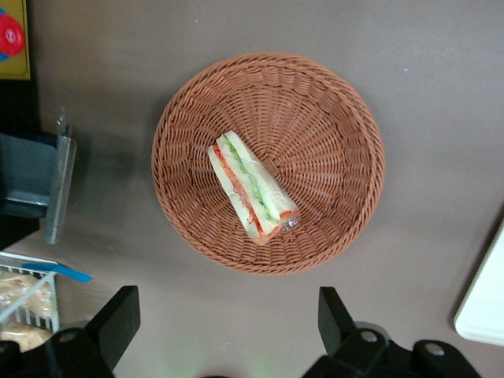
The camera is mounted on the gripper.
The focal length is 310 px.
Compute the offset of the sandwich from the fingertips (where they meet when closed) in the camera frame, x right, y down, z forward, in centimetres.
[2.6, -3.1, 17.3]
